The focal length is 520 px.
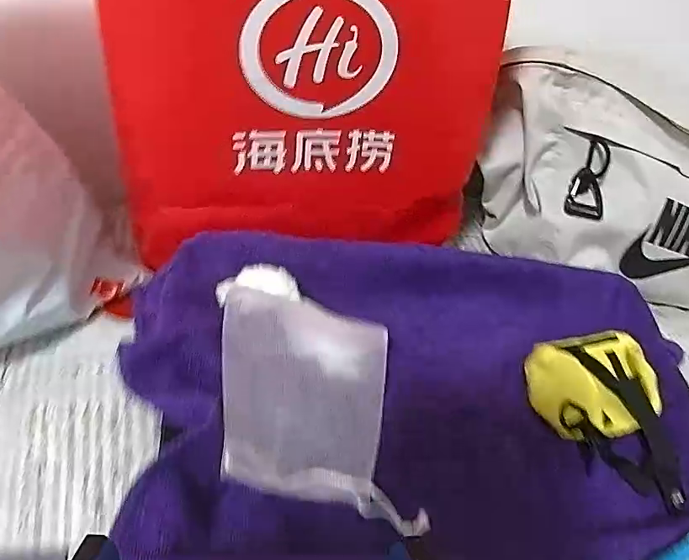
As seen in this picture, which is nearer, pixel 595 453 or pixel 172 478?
pixel 172 478

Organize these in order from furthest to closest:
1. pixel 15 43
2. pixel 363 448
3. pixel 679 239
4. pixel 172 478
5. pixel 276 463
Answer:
pixel 679 239
pixel 15 43
pixel 363 448
pixel 276 463
pixel 172 478

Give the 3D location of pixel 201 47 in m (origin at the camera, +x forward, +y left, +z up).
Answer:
(0.247, 0.067, 0.126)

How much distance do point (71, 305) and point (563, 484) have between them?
0.983 feet

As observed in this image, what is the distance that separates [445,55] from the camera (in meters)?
0.282

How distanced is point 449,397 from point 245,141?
0.183m

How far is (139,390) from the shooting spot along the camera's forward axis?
8.24 inches

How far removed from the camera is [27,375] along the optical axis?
0.256 meters

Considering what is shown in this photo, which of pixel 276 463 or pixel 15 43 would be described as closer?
pixel 276 463

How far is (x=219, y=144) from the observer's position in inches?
11.33

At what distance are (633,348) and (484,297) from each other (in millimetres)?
113

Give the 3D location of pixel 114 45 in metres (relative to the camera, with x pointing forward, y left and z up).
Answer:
(0.234, 0.110, 0.130)

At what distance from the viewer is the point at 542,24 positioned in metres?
0.418

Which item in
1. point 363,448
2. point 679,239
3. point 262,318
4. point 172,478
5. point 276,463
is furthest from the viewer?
point 679,239

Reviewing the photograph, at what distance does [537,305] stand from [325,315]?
0.541ft

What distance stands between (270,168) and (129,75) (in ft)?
0.328

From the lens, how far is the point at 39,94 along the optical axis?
0.322 m

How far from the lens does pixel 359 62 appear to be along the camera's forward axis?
274 mm

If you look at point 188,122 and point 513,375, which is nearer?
point 188,122

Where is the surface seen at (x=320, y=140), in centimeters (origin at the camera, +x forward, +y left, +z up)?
(30.1, 1.2, 8.3)

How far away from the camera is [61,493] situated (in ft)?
0.683

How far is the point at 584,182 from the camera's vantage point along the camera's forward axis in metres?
0.358

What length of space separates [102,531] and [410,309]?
0.731 feet
